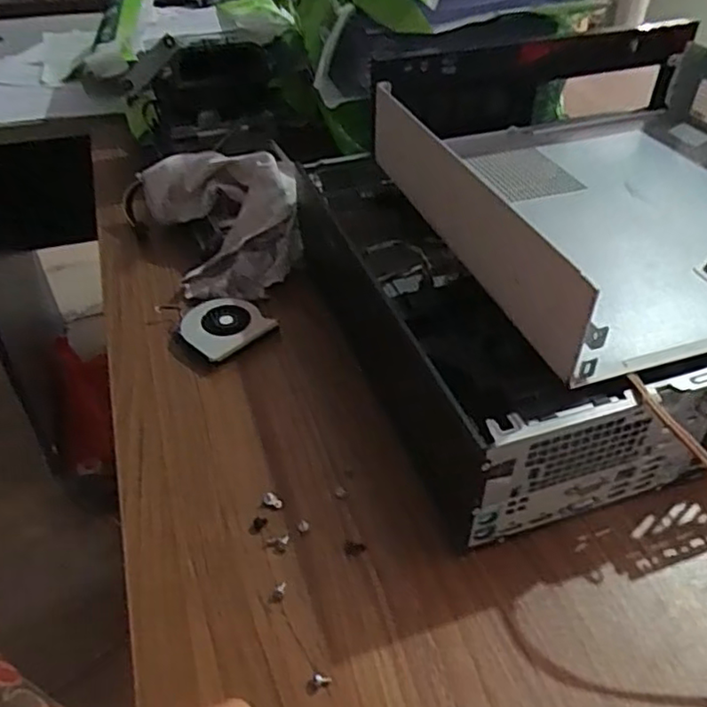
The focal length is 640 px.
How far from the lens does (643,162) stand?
61.6 cm

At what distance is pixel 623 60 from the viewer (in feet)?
2.10

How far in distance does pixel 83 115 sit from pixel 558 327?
0.91 m

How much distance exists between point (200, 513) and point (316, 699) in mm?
146

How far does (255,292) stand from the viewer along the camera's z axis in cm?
61.4

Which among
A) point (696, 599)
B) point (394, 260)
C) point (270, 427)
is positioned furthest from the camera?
point (394, 260)

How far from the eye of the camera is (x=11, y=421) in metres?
1.50

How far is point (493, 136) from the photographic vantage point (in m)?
0.63

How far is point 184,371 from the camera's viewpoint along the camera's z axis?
1.744 ft

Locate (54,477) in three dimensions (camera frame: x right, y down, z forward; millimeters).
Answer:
(-689, 286, 1473)

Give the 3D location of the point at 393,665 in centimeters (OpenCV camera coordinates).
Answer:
(2.2, 17.1, 35.0)

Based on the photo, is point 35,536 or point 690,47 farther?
point 35,536

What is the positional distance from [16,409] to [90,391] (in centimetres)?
17.0

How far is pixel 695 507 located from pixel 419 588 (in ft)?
0.64

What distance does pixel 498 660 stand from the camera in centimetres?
35.4

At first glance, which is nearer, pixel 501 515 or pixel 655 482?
pixel 501 515

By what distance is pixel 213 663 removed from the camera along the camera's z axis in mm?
357

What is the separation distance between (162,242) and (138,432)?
0.29 metres

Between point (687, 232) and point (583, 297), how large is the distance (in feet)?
0.76

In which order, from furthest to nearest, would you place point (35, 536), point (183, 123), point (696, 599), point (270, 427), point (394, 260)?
point (35, 536) > point (183, 123) > point (394, 260) > point (270, 427) > point (696, 599)

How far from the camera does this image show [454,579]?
1.276 ft

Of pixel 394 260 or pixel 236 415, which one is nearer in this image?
pixel 236 415

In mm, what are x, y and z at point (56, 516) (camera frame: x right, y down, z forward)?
(-656, 360, 1410)
